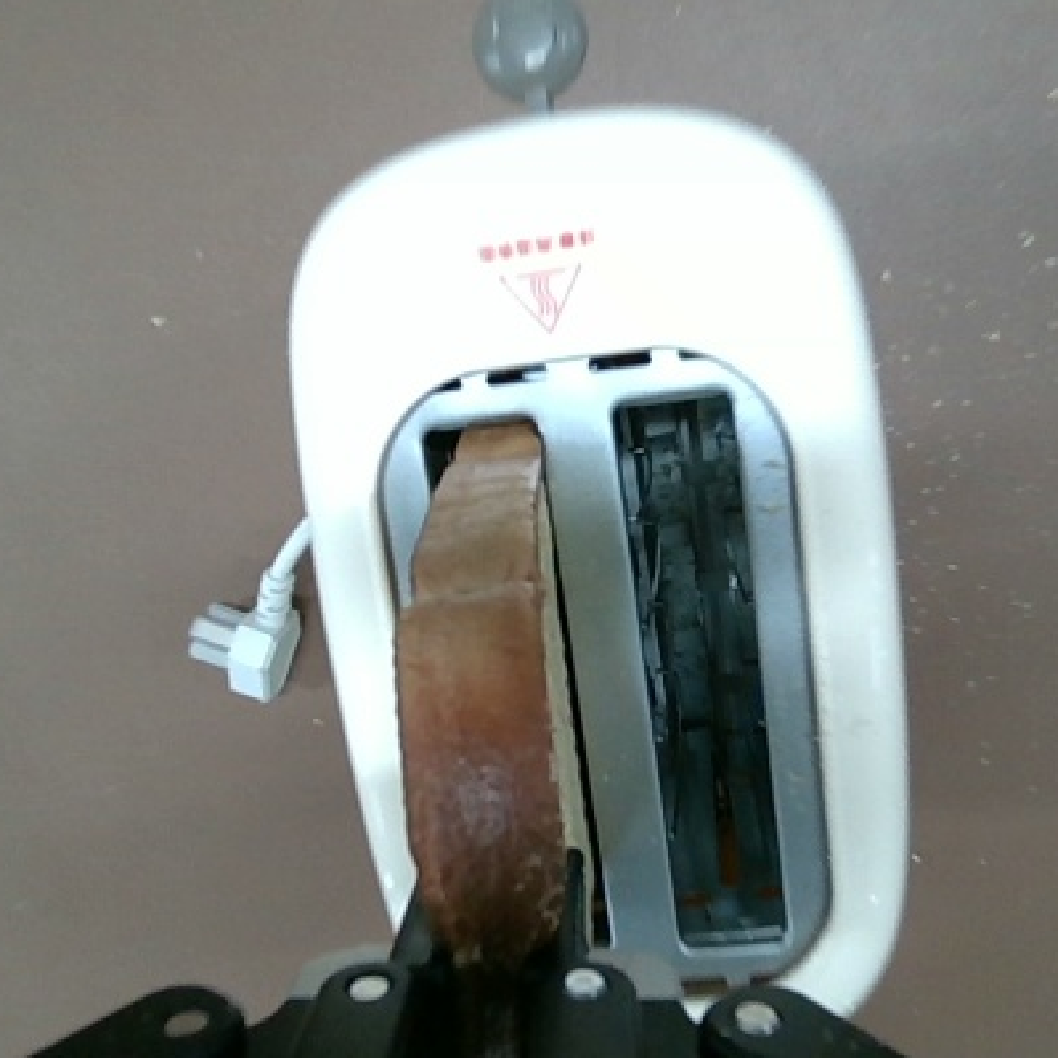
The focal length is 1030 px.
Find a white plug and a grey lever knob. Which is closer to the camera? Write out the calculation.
White plug: pixel (245, 640), depth ≈ 38.1 cm
Grey lever knob: pixel (529, 41), depth ≈ 22.0 cm
Compare the depths: 22.0 < 38.1
Closer: grey lever knob
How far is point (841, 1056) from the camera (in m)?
0.102
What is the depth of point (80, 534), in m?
0.405
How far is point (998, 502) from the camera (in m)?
0.369
